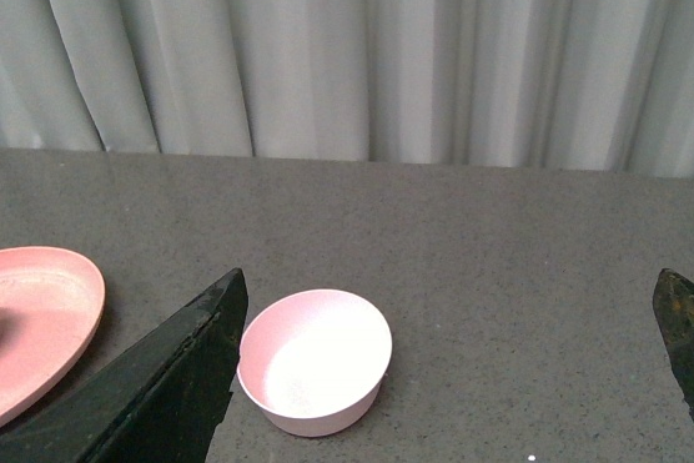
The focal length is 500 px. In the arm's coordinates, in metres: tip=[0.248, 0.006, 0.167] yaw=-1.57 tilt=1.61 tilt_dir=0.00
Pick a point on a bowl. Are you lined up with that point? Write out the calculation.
Bowl: at (313, 360)
Going straight down, the gripper lands: below the image
Offset right in the image: about -0.090 m
Offset up in the image: about 0.230 m
Image right, in the arm's axes = (cos(yaw), sin(yaw)) = (cos(-1.57), sin(-1.57)) = (0.001, -1.000)
Image up, in the arm's axes = (-sin(yaw), cos(yaw)) = (1.000, 0.001)
Move = offset right * image right + offset up * image up = -0.090 * (0.001, -1.000) + 0.230 * (1.000, 0.001) = (0.230, 0.090) m
New position = tip + move = (0.248, 0.006) + (0.230, 0.090) = (0.478, 0.096) m
Length of the move = sqrt(0.230^2 + 0.090^2) = 0.247 m
Lined up (within 0.02 m)? 0.247 >= 0.02, so no
